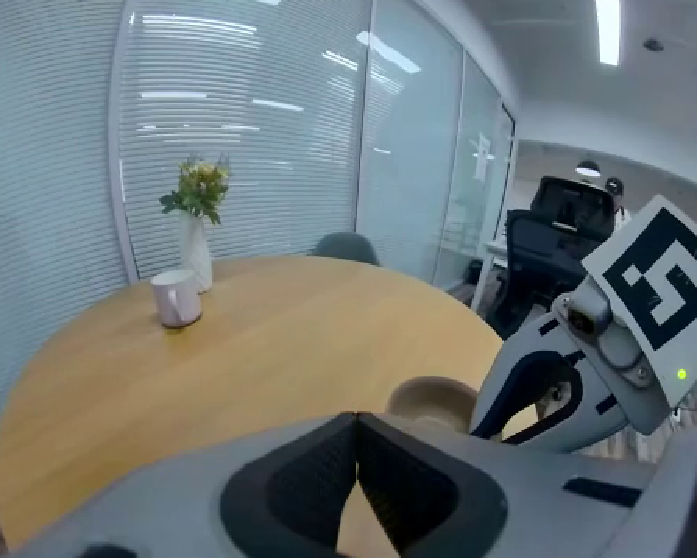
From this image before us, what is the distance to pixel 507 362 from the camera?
15.2 cm

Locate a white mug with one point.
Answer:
(176,298)

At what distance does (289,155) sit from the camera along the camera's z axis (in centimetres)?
95.6

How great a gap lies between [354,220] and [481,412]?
1242 mm

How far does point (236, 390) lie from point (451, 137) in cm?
214.4

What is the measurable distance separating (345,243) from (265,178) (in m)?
0.470

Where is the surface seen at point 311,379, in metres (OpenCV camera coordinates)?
(-0.053, 0.140, 0.308)

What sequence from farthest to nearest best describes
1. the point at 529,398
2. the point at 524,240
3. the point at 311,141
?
the point at 311,141, the point at 524,240, the point at 529,398

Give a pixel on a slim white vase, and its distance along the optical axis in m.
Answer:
(195, 256), 0.516 m

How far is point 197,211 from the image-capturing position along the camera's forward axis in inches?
19.33

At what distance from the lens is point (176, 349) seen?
0.337 metres

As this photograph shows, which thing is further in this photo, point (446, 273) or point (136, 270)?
point (446, 273)

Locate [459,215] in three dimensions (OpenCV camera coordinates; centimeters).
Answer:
(107.5, -63.3, 216.1)

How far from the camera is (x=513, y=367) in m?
0.145

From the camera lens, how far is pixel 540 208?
779 millimetres

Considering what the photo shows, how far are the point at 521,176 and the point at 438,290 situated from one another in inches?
145.71

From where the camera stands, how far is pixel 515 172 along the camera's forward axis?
3038 mm

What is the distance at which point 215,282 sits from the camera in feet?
1.997

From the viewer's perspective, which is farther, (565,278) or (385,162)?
(385,162)
